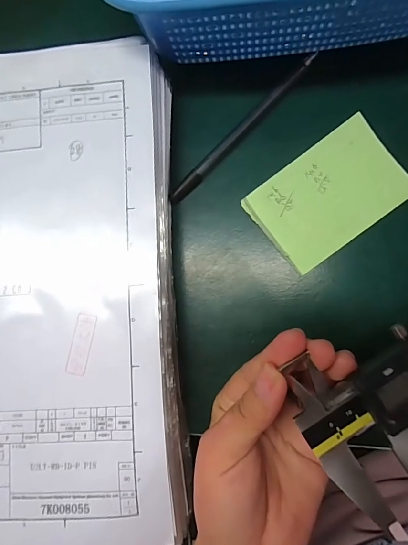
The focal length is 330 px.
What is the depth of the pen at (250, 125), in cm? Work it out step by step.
Edge pixels: (317, 52), (171, 202)
Real span parallel to the image plane ≈ 14.6 cm
Span in pixels = √((317 − 171)² + (202 − 52)²) = 209 px
Distance = focal length × real span / span in pixels = 330 × 14.6 / 209 = 23.1 cm
